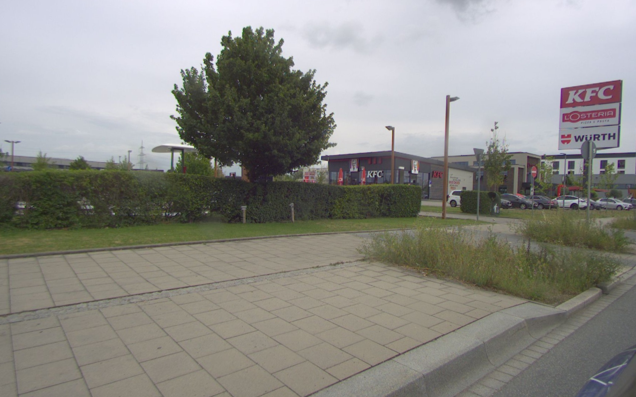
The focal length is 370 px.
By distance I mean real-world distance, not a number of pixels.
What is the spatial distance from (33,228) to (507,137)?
25.2 meters

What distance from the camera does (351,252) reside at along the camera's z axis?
24.0 ft

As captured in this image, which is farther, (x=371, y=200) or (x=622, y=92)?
(x=622, y=92)

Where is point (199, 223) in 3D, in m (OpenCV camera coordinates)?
(-3.47, 0.70, 10.79)

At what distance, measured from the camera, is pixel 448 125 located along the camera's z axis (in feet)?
60.0

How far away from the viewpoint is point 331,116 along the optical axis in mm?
12353

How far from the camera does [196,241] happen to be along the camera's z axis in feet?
24.7

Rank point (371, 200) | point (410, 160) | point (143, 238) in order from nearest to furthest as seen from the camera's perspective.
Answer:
point (143, 238)
point (371, 200)
point (410, 160)

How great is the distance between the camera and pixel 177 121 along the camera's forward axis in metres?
12.1

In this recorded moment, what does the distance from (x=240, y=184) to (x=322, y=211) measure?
3962mm

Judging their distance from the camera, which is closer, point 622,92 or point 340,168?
point 340,168

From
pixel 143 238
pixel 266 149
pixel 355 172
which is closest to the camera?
pixel 143 238

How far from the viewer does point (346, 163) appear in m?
60.8

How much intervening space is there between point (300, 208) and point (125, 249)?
7.66 meters

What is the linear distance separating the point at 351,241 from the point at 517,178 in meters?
74.9

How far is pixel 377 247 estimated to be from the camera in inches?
271

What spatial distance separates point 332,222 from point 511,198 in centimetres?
3350

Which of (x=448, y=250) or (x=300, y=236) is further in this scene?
(x=300, y=236)

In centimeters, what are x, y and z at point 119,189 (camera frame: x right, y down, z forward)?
(-543, -23, 994)

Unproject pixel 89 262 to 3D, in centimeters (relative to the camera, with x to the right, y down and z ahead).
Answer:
(-348, 93, 552)

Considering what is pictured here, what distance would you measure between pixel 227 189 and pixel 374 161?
46.2 m

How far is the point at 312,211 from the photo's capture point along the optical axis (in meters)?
14.6

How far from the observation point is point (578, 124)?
64454mm
